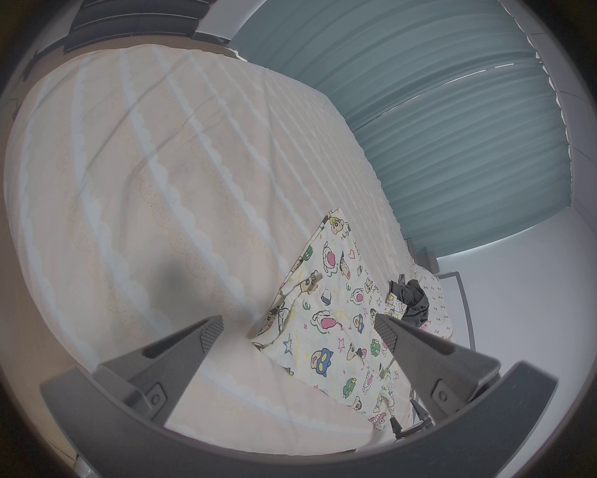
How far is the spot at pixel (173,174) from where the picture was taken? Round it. 14 centimetres
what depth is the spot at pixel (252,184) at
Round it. 22 centimetres
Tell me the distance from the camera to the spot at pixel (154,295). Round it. 10 centimetres
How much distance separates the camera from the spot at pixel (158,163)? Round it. 13 centimetres
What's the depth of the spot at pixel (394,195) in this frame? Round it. 138 centimetres
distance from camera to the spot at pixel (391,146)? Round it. 113 centimetres
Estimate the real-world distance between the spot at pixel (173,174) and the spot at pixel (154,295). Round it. 12 centimetres
